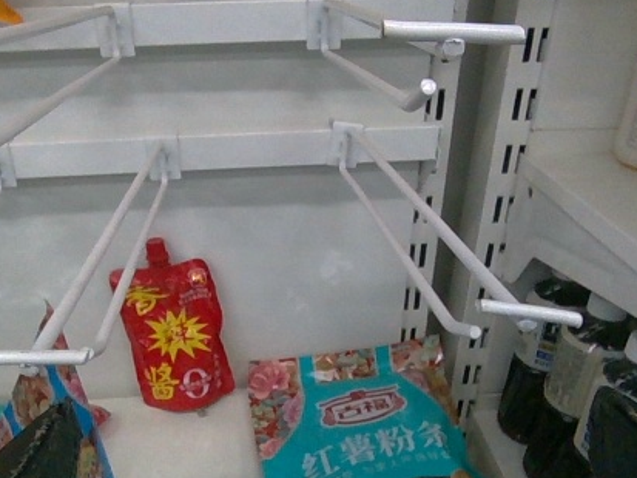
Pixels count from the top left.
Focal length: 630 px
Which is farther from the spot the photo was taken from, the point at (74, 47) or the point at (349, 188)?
point at (349, 188)
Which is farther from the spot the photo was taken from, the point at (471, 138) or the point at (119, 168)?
point at (471, 138)
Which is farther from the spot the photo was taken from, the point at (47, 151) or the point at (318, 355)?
point at (318, 355)
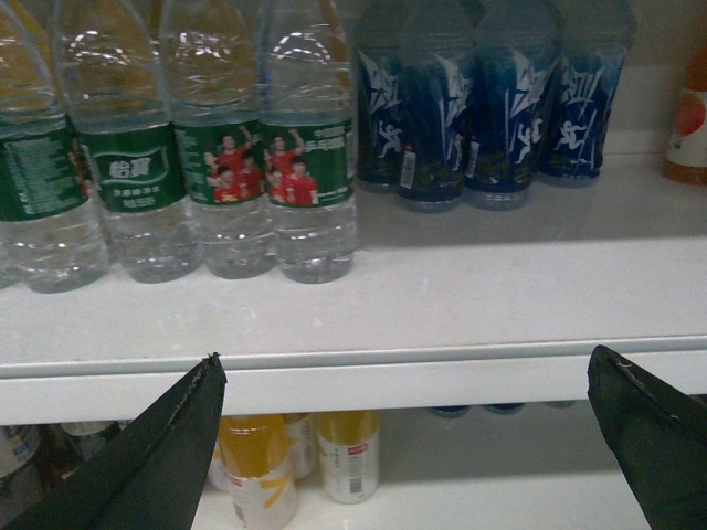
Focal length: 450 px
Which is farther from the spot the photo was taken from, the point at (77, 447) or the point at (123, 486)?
point at (77, 447)
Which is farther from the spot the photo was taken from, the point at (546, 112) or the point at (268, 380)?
point at (546, 112)
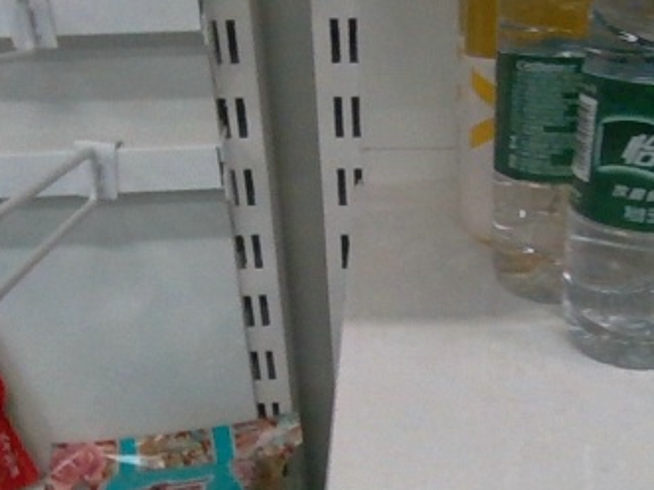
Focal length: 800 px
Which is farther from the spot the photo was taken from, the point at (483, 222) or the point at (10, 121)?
point at (10, 121)
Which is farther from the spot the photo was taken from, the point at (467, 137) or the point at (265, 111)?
point at (265, 111)
